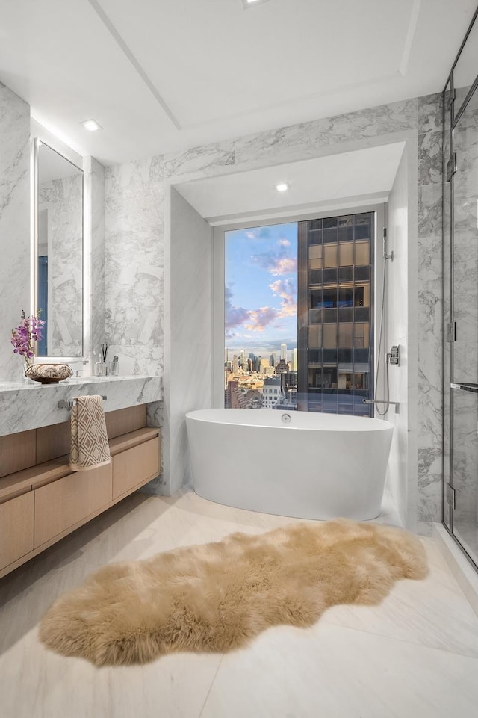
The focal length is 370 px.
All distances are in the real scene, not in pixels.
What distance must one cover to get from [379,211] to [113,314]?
2.31 meters

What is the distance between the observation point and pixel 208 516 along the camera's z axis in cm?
239

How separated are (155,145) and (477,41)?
1985 millimetres

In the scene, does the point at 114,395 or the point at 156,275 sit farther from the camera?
the point at 156,275

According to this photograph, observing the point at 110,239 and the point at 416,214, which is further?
the point at 110,239

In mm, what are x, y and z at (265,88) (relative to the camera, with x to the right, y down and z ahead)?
(154, -1574, 2152)

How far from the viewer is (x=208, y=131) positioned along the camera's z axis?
2.54 metres

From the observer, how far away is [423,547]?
6.50 feet

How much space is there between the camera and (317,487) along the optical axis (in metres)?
2.33

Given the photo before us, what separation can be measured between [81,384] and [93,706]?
1275 mm

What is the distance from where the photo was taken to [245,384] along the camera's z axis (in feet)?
11.4

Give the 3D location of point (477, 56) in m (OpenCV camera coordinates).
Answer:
(1.07, -1.35, 1.65)

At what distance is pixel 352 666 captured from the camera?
122 cm

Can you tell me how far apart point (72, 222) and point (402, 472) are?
2.87 meters

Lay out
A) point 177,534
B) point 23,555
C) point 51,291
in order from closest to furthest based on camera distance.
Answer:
point 23,555 → point 177,534 → point 51,291

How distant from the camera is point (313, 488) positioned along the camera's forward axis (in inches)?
92.0

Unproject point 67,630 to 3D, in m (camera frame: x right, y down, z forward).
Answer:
(-0.62, 0.98, 1.34)

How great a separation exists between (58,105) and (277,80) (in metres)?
1.35

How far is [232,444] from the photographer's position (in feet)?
8.28

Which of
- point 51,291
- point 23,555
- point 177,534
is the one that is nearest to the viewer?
point 23,555

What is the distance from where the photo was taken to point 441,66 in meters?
1.97

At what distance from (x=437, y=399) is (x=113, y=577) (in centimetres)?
192

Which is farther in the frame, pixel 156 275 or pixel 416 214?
pixel 156 275
